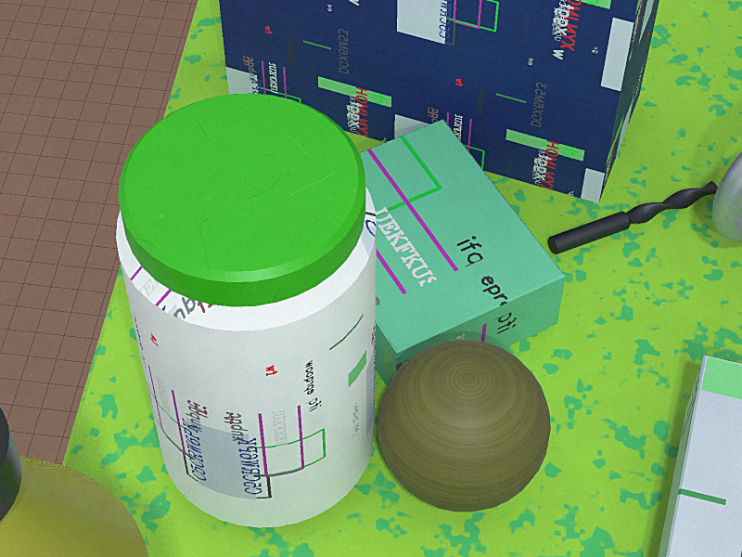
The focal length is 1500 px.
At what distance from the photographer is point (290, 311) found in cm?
40.6

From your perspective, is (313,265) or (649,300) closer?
(313,265)

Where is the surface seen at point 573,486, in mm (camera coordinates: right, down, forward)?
(69, 71, 513)

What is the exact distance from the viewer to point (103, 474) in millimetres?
515

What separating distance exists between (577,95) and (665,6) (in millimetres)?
132

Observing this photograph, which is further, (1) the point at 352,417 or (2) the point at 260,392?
(1) the point at 352,417

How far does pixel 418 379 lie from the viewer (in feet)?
1.564

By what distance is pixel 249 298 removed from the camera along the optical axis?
0.398 m

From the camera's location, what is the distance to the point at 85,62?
1.721 meters

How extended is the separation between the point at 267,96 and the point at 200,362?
7.9cm

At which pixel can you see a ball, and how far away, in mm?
(464,425), 466 mm

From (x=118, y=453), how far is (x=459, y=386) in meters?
0.129

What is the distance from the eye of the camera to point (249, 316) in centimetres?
40.4

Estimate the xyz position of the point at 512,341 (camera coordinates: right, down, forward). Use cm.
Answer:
(5.2, 2.3, 54.5)

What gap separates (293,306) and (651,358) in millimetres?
186

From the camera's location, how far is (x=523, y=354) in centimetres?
54.5

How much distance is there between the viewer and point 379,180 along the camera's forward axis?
1.819ft

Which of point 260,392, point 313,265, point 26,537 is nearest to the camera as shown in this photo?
point 26,537
